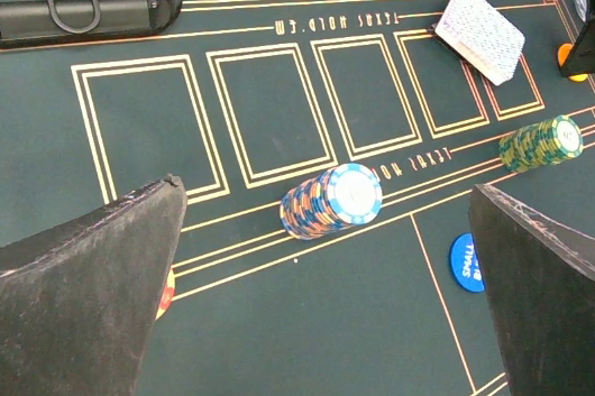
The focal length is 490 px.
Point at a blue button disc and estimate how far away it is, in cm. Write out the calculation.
Position in the image: (464, 263)
Endpoints: (458, 238), (470, 291)
Apparent span = √((470 - 458)² + (291 - 238)²) = 54 px
Actual span ≈ 4.4 cm
Depth = focal length × actual span / apparent span = 490 × 4.4 / 54 = 39.9 cm
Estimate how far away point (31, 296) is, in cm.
7.9
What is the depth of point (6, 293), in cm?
7.3
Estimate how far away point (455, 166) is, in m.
0.447
